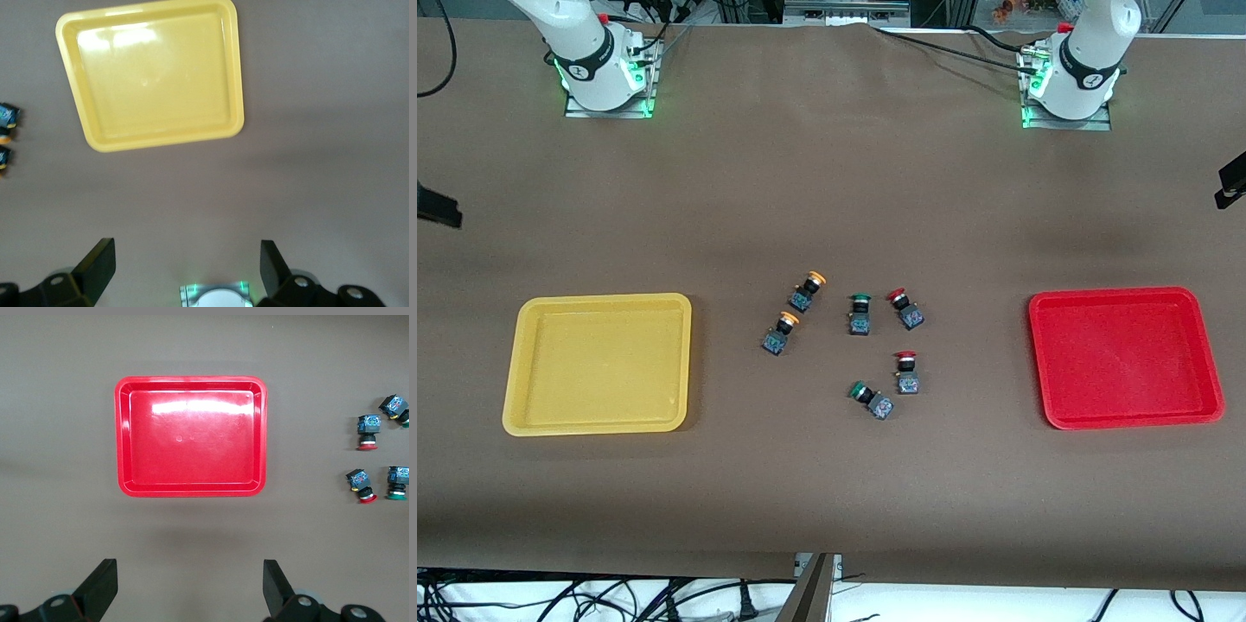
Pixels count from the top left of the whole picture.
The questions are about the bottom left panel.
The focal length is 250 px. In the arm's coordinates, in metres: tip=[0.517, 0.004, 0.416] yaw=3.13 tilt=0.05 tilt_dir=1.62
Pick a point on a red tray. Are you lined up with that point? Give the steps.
Red tray: at (190, 437)
Going straight down, the gripper lands at: (201, 472)
Gap right in the picture ≈ -0.024 m
Gap up in the picture ≈ 0.085 m
Picture right, in the arm's axes = (cos(yaw), sin(yaw)) = (cos(3.13), sin(3.13)) = (-1.000, 0.012)
Picture up, in the arm's axes = (-sin(yaw), cos(yaw)) = (-0.012, -1.000)
Move = gap right * picture right + gap up * picture up = -0.024 * (-1.000, 0.012) + 0.085 * (-0.012, -1.000) = (0.023, -0.085) m
Goal = tip + move = (0.517, 0.004) + (0.023, -0.085) = (0.540, -0.081) m
Distance to move = sqrt(0.023^2 + (-0.085)^2) = 0.088 m
Lined up (within 0.02 m)? 0.088 >= 0.02, so no
